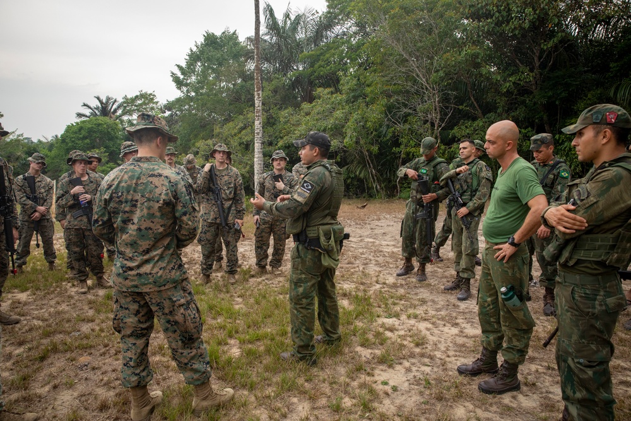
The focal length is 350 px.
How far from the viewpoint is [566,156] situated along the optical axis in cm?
1209

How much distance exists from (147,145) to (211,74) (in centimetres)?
2647

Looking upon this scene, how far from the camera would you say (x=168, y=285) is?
8.49 ft

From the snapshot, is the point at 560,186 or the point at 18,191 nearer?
the point at 560,186

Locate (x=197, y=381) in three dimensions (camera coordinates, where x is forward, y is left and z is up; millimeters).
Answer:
(2729, 916, -1324)

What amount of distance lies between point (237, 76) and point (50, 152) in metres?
24.4

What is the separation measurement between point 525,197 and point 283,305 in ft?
10.8

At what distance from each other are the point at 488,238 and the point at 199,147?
21169mm

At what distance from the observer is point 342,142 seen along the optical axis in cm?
1884

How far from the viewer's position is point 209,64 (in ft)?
90.9

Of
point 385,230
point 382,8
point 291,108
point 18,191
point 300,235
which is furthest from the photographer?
point 291,108

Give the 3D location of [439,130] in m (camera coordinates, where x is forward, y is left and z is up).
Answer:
(15.66, -5.51, 3.53)

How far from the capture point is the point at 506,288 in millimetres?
2783

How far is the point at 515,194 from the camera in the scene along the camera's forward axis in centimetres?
289

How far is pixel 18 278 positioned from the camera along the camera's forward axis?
6.33 meters

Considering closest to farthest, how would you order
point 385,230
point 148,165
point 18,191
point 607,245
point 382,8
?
point 607,245 < point 148,165 < point 18,191 < point 385,230 < point 382,8

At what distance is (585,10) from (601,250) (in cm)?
1297

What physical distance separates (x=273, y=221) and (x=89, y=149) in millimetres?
35123

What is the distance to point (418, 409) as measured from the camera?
282 centimetres

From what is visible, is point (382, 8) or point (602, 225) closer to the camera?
point (602, 225)

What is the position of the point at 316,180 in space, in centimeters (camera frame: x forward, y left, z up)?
(326, -1, 28)

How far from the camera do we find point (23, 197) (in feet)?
21.4

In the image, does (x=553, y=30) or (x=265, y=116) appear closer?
(x=553, y=30)
